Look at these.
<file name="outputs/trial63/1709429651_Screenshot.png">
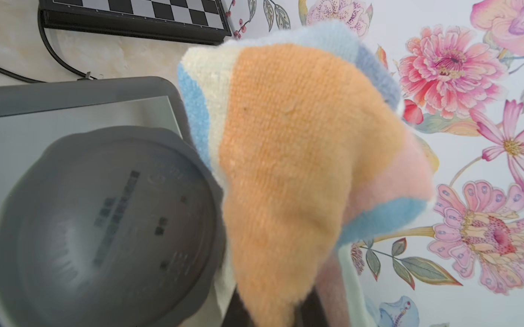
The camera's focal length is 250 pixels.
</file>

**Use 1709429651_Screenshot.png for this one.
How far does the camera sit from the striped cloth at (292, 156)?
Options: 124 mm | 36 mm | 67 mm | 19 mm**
67 mm

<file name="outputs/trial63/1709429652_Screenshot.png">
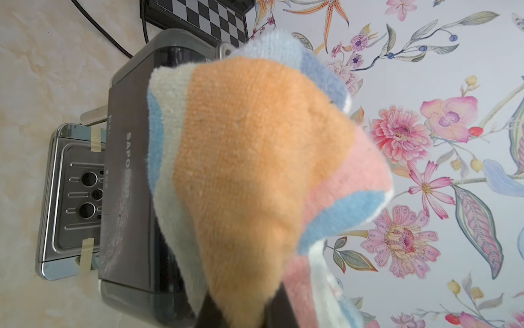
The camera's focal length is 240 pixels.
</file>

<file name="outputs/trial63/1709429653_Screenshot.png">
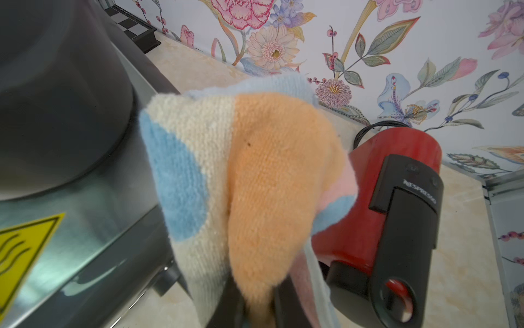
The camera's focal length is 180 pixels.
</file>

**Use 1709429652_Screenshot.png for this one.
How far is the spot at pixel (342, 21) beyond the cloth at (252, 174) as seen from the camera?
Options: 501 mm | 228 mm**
501 mm

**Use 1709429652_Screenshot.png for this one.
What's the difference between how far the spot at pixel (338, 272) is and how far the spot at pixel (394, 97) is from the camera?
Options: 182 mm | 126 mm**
126 mm

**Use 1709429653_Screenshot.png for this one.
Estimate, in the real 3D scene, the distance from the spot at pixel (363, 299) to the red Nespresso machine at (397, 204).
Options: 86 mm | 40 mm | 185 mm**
86 mm

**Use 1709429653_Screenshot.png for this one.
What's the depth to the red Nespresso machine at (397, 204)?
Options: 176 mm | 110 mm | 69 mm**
176 mm

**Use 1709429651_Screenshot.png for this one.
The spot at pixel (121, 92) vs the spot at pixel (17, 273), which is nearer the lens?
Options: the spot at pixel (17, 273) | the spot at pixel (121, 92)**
the spot at pixel (17, 273)

